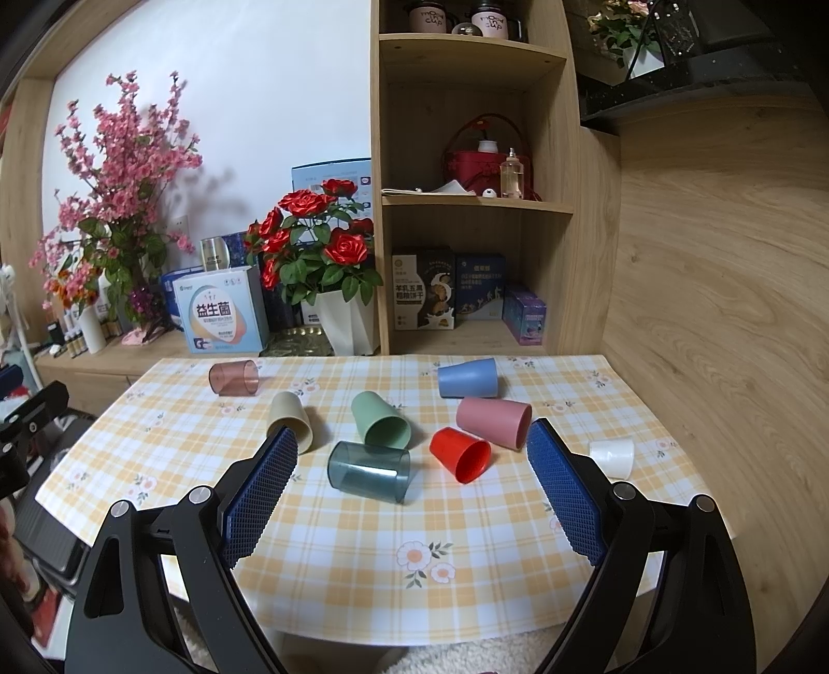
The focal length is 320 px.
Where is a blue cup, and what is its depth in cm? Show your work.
Position in the image: (468, 378)
Edges: (437, 383), (498, 377)
Size in pixels = sqrt((498 - 437)^2 + (383 - 377)^2) = 61 px
Real size ≈ 10.7 cm
Distance from the camera = focal length * real size / size in pixels = 320 * 10.7 / 61 = 56.1 cm
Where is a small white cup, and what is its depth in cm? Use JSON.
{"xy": [614, 456], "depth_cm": 35.0}
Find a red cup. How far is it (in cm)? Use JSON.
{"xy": [461, 453], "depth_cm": 37.8}
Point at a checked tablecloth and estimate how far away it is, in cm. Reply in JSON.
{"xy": [362, 544], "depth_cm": 31.5}
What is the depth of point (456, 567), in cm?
28.4
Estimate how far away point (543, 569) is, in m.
0.266
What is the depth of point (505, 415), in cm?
43.2
